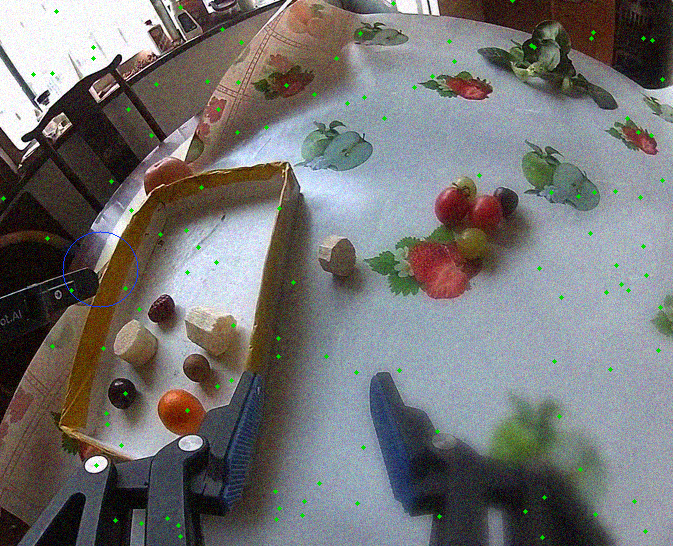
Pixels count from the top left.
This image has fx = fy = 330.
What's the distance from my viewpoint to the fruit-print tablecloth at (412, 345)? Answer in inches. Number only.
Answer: 9
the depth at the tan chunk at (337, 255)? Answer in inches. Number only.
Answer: 10
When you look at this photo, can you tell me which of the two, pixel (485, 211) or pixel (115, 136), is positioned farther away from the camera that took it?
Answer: pixel (115, 136)
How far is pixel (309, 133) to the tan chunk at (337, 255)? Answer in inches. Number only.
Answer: 8
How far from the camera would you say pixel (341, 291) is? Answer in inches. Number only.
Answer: 10
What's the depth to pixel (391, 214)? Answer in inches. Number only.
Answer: 12
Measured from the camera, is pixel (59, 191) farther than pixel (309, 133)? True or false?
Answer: True
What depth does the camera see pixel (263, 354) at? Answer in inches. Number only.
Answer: 9
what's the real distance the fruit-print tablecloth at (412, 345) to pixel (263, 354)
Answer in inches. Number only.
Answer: 4
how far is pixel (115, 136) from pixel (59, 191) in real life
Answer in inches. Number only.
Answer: 12
